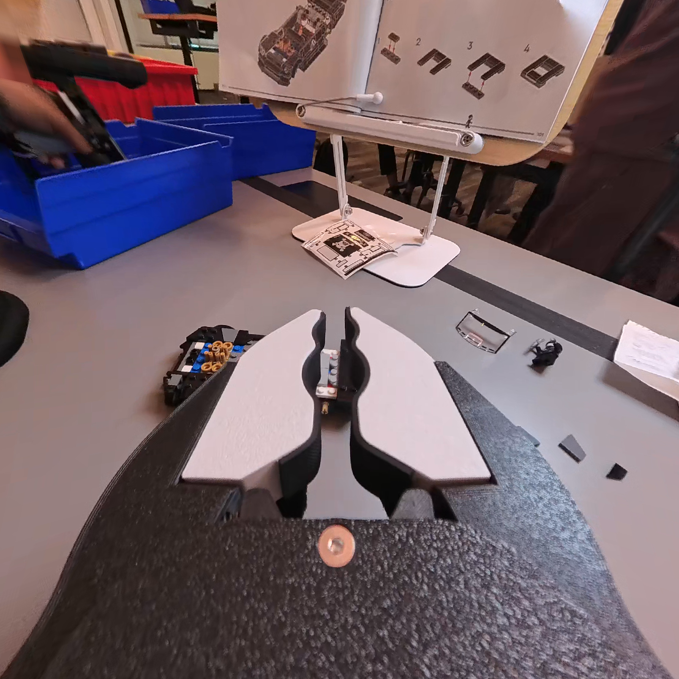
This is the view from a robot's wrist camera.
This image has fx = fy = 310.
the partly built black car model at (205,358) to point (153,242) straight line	277 mm.
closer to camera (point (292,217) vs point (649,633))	Point (649,633).
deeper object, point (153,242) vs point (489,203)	Point (489,203).
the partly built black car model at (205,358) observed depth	238 mm.
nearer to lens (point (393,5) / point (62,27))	Point (393,5).
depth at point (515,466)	67 mm.
